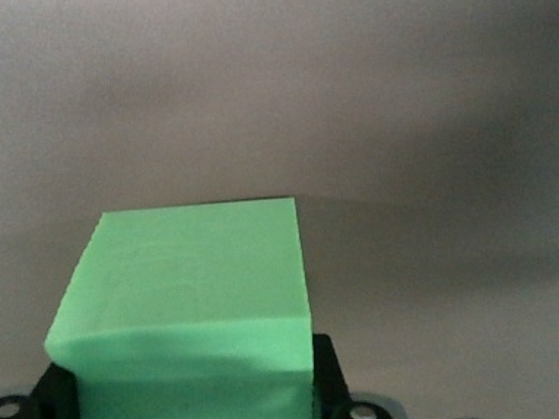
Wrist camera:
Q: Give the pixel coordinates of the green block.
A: (189, 354)
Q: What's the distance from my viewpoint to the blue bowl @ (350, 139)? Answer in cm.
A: I can't find the blue bowl in this picture.
